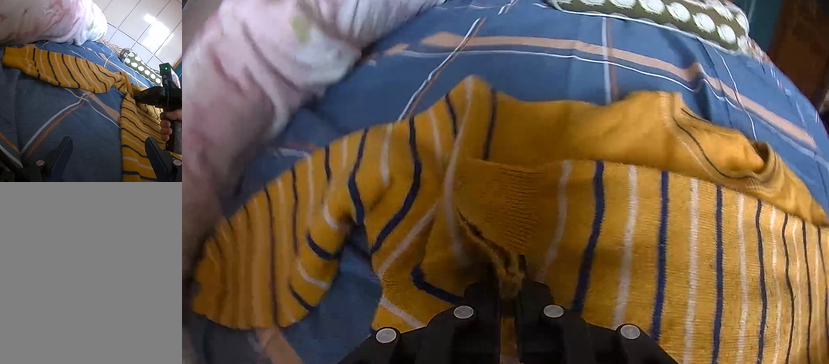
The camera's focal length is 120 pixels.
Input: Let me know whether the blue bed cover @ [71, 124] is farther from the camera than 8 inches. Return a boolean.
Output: False
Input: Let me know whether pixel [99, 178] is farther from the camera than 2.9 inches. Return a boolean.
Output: True
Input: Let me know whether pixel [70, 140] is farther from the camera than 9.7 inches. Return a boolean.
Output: False
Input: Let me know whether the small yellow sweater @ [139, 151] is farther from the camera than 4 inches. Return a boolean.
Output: True
